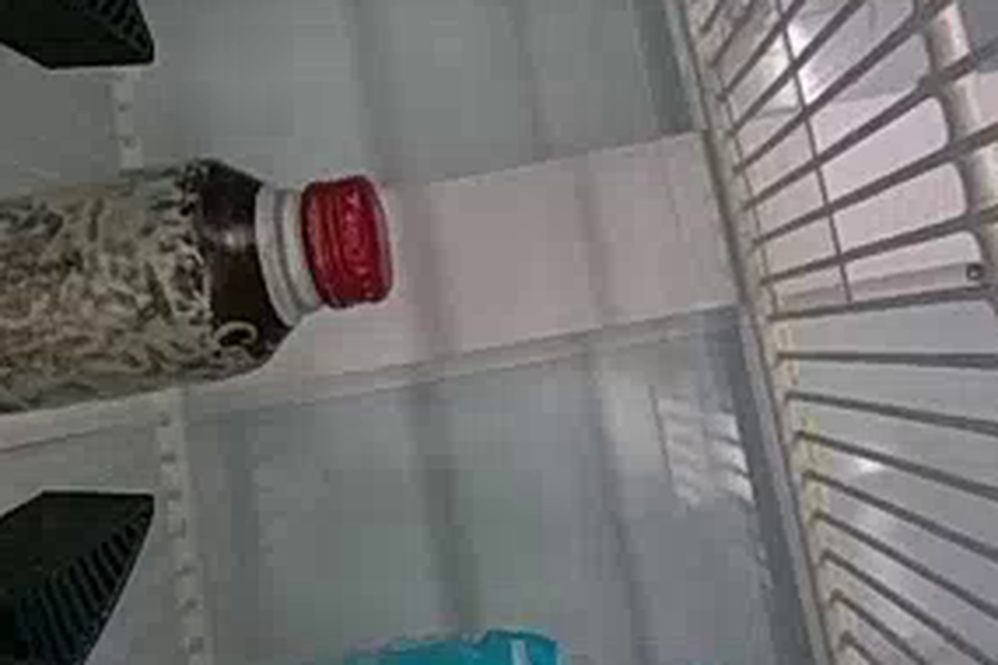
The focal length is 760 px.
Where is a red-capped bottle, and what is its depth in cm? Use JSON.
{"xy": [127, 285], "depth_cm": 19.8}
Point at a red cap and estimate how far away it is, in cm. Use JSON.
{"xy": [344, 232], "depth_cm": 20.9}
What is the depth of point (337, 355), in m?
0.367
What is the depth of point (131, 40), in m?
0.161
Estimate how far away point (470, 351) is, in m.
0.364
